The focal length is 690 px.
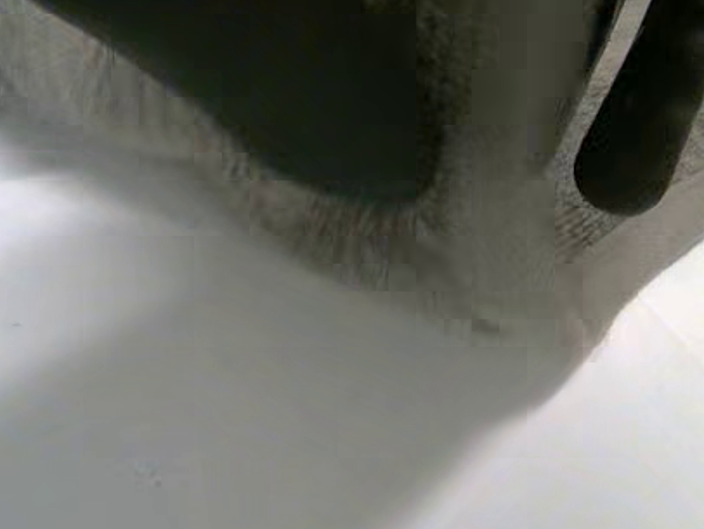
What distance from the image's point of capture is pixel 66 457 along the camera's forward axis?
0.483ft

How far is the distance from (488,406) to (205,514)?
0.070 m

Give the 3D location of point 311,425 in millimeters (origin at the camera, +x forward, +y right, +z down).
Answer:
(161, -9, 36)

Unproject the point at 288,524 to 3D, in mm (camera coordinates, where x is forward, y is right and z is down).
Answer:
(151, -13, 55)

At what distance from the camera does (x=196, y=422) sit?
156mm

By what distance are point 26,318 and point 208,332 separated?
0.127 feet

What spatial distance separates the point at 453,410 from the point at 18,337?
0.327 ft

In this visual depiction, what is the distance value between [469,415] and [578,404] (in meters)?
0.031

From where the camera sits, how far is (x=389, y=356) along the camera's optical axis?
6.79 inches

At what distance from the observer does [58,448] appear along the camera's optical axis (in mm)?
148

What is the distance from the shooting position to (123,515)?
0.477ft

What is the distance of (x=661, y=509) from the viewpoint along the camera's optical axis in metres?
0.171

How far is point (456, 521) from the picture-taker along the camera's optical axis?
0.158 metres

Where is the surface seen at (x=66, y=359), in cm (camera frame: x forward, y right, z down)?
(15.5, -6.1, 2.0)

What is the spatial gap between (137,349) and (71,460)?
0.084 feet

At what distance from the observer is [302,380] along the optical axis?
0.541 feet

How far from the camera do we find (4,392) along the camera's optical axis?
0.150 metres
